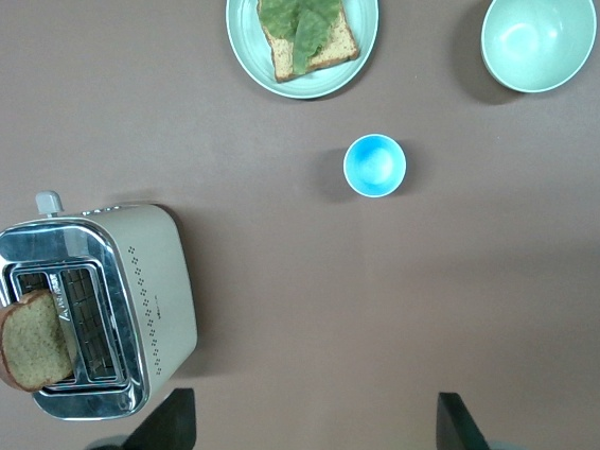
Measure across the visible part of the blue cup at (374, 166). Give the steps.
True span ≈ 8.2 cm
Edges: (374, 134), (374, 196)
Span in pixels = 196 − 134 = 62 px
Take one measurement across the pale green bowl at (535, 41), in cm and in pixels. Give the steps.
True span ≈ 13.1 cm
Edges: (481, 46), (592, 46)
Span in pixels = 592 − 481 = 111 px
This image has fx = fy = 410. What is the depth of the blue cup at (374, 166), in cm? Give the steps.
Distance from the camera = focal length × true span / span in pixels = 410 × 8.2 / 62 = 54.2 cm
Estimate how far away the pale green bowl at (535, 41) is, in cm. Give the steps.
Distance from the camera = focal length × true span / span in pixels = 410 × 13.1 / 111 = 48.4 cm
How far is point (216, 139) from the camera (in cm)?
59.3
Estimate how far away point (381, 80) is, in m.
0.565
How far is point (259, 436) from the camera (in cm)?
70.2
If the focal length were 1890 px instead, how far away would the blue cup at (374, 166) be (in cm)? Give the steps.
Distance from the camera = focal length × true span / span in pixels = 1890 × 8.2 / 62 = 250.0 cm
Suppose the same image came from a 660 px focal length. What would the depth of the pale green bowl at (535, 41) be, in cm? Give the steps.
Distance from the camera = focal length × true span / span in pixels = 660 × 13.1 / 111 = 77.9 cm
